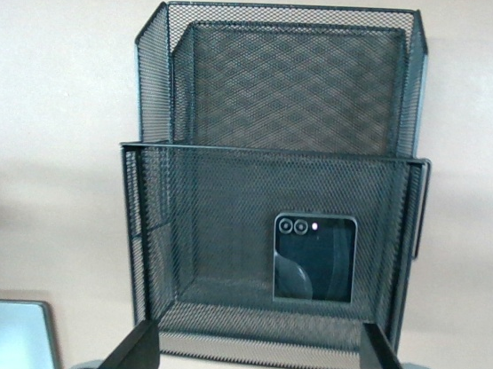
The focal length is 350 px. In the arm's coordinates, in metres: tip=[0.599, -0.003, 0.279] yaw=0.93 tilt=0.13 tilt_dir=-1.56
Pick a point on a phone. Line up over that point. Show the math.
Phone: at (314, 244)
Where the gripper would land: (288, 243)
Offset right in the image ~ 0.023 m
Offset up in the image ~ 0.000 m
Image right, in the arm's axes = (cos(yaw), sin(yaw)) = (cos(0.93), sin(0.93)) = (0.598, 0.802)
Image up, in the arm's axes = (-sin(yaw), cos(yaw)) = (-0.802, 0.598)
Move = offset right * image right + offset up * image up = 0.023 * (0.598, 0.802) + 0.000 * (-0.802, 0.598) = (0.014, 0.018) m
New position = tip + move = (0.599, -0.003) + (0.014, 0.018) = (0.613, 0.015) m
Length of the move = sqrt(0.014**2 + 0.018**2) = 0.023 m
Lined up before moving (within 0.02 m)? 0.023 >= 0.02, so no
